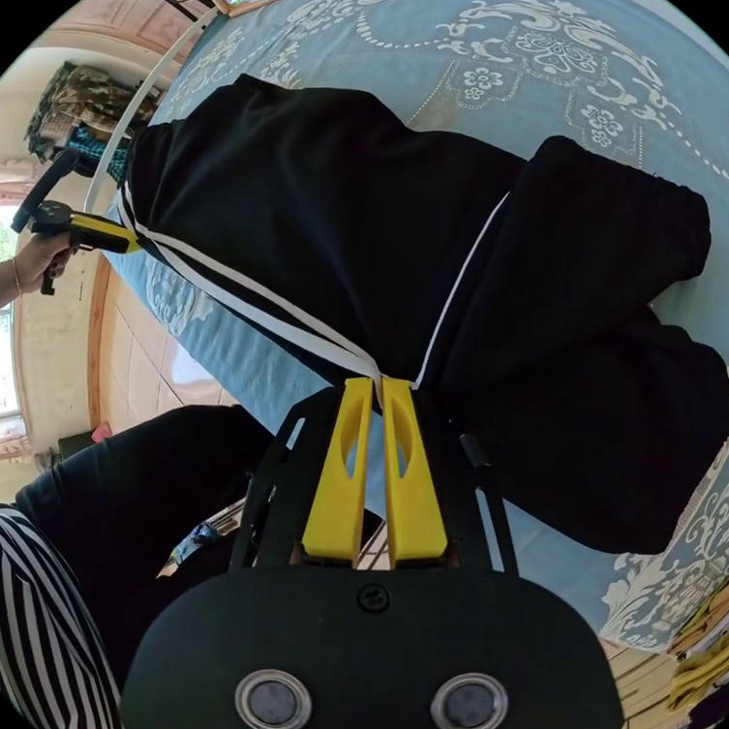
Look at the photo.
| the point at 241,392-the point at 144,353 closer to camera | the point at 241,392 |
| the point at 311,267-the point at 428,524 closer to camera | the point at 428,524 |
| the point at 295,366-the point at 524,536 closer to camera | the point at 524,536 |
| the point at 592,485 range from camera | 11.3 centimetres |
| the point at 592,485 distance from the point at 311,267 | 23.3 centimetres |
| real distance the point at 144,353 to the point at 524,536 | 194.1 centimetres |
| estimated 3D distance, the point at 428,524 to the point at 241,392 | 21.2 centimetres |
